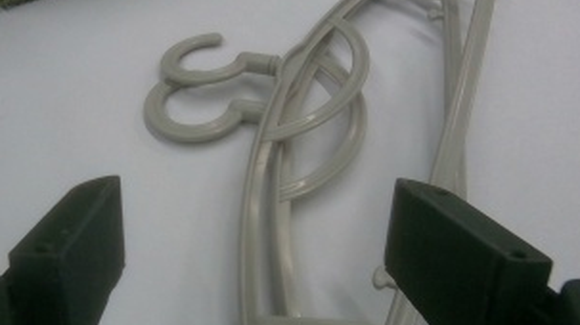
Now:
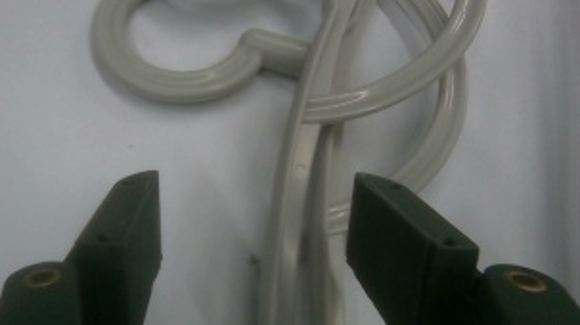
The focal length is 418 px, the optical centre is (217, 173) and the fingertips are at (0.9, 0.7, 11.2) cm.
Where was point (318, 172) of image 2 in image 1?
[272, 168]
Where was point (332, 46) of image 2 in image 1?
[278, 102]
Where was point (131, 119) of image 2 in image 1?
[166, 154]
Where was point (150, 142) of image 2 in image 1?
[177, 166]
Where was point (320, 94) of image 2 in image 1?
[272, 126]
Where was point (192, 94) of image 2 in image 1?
[201, 136]
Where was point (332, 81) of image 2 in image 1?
[279, 120]
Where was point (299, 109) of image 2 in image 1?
[258, 135]
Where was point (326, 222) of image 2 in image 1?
[277, 195]
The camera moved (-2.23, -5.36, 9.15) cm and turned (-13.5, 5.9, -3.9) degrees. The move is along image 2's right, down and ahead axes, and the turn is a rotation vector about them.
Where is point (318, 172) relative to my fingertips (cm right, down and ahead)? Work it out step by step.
Same point in image 1: (272, 168)
Lens distortion: small
Without the rotation = (272, 168) rotated by (13.5, -5.9, 3.9) degrees = (233, 70)
Disparity in y = 70 - 172 = -102 px
Pixels from centre = 70 - 173 = -103 px
Depth = (focal length * move down - pixels from centre * move ahead) / disparity = (418 * (-5.36) - (-103) * 9.15) / (-102) = (-2240.48 - (-942.45)) / (-102) = -1298.03 / (-102) = 12.7 cm
Right of the camera = (x - centre x) * depth / focal length = (318 - 217) * 12.7 / 418 = 3.1 cm
Down from the camera = (y - centre y) * depth / focal length = (172 - 173) * 12.7 / 418 = 0.0 cm
Offset = (right, down, depth) - fingertips = (3.1, 0.0, 12.7) - (0.9, 0.7, 11.2) = (2.2, -0.7, 1.5) cm
Between the fingers? no
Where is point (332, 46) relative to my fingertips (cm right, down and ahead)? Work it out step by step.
Same point in image 1: (278, 102)
Lens distortion: small
Without the rotation = (278, 102) rotated by (13.5, -5.9, 3.9) degrees = (246, -1)
Disparity in x = 246 - 332 = -86 px
Pixels from centre = 246 - 217 = 29 px
Depth = (focal length * move right - pixels from centre * move ahead) / disparity = (418 * (-2.23) - 29 * 9.15) / (-86) = (-932.14 - 265.35) / (-86) = -1197.49 / (-86) = 13.9 cm
Right of the camera = (x - centre x) * depth / focal length = (332 - 217) * 13.9 / 418 = 3.8 cm
Down from the camera = (y - centre y) * depth / focal length = (46 - 173) * 13.9 / 418 = -4.2 cm
Offset = (right, down, depth) - fingertips = (3.8, -4.2, 13.9) - (0.9, 0.7, 11.2) = (2.9, -4.9, 2.7) cm
Between the fingers? no
